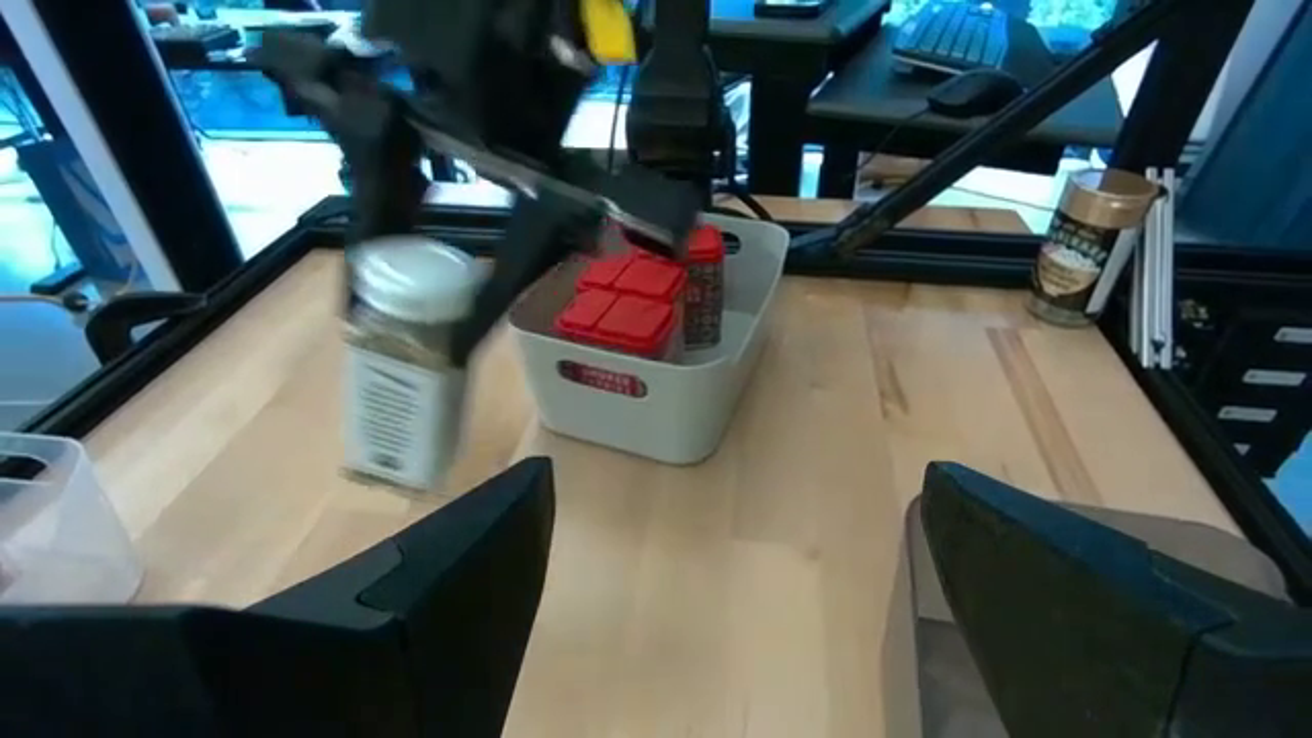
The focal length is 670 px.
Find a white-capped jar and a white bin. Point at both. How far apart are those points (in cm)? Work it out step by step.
White-capped jar: pixel (413, 273), depth ≈ 25.3 cm
White bin: pixel (667, 423), depth ≈ 38.4 cm
Gap in the image plane ≈ 11.8 cm
Depth gap = 38.4 - 25.3 = 13.1 cm
Total distance = sqrt(gap in the image plane^2 + depth gap^2) = sqrt(11.8^2 + 13.1^2) = 17.6 cm
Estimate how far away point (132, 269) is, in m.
2.373
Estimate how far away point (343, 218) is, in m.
0.664
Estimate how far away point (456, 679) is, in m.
0.071
